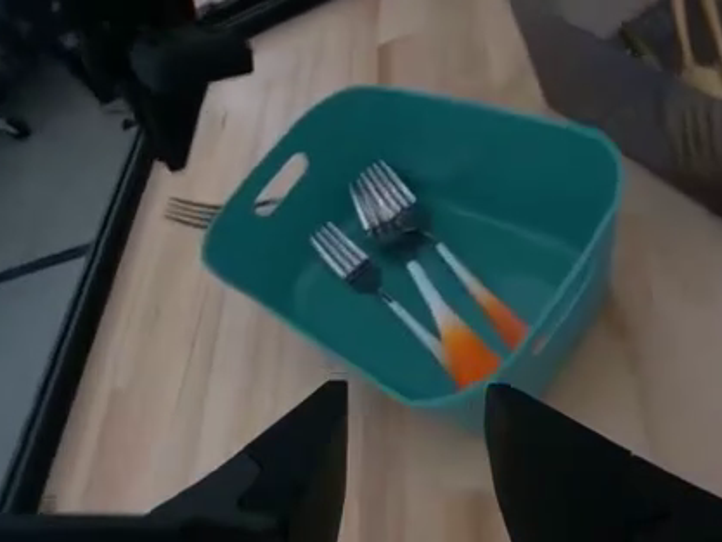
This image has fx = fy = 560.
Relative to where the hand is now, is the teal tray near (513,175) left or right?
right
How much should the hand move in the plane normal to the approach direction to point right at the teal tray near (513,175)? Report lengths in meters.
0.061 right, 0.025 up
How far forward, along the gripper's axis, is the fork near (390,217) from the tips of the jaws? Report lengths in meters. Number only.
0.250
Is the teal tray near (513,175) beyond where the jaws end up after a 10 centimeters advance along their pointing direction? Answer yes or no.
Yes
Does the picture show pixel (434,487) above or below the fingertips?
Below
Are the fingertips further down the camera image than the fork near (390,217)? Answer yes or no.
Yes
